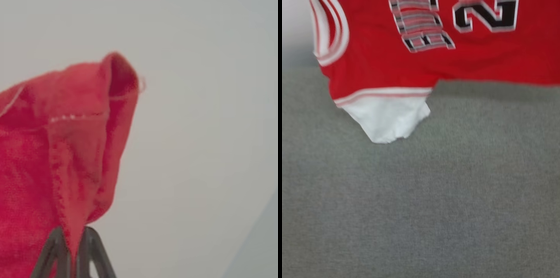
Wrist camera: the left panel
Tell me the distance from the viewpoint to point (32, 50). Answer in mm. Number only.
334
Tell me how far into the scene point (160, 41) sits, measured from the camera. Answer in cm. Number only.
36.6
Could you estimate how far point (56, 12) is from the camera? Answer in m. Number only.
0.339
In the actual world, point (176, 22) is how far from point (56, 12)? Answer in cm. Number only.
11.7
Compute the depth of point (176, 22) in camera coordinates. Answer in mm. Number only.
367
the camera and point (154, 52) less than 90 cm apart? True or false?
true
